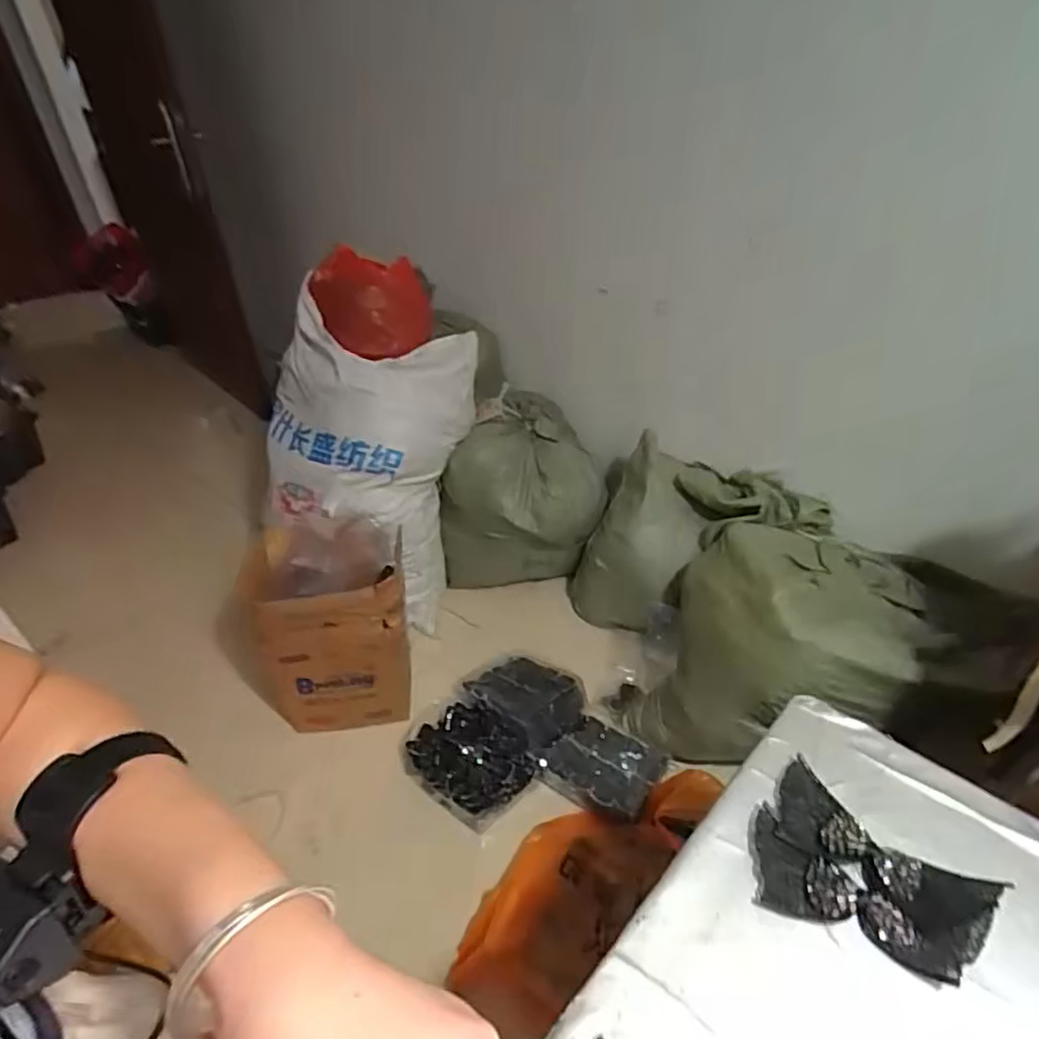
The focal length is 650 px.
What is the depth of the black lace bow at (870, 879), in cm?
62.9
